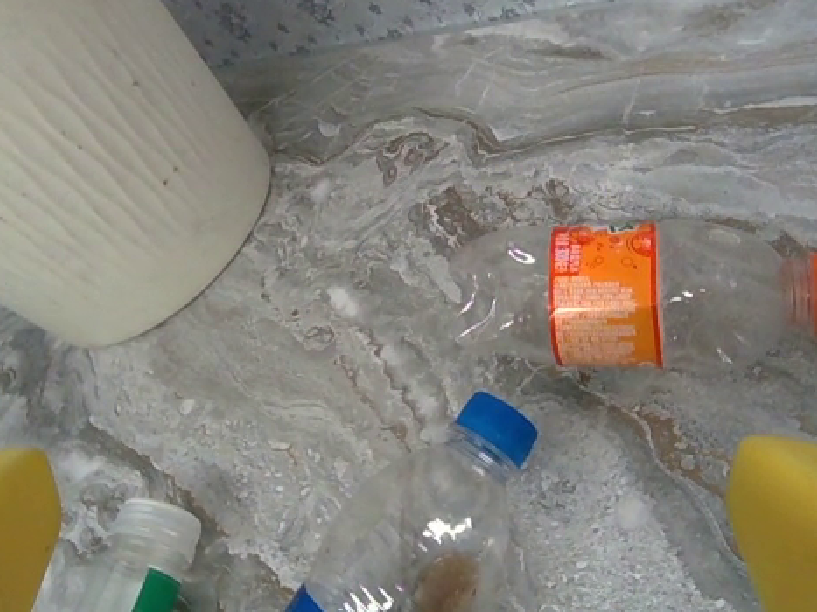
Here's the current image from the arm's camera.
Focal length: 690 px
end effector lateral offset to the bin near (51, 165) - left: 18.7 centimetres
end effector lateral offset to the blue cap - right: 4.1 centimetres
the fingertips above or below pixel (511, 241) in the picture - below
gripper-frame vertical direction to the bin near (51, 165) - down
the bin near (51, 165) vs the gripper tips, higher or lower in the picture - higher
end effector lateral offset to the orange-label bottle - right: 9.8 centimetres
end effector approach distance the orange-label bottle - 14.9 centimetres
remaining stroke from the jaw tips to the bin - 28.9 centimetres
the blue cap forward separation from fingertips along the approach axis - 12.7 centimetres
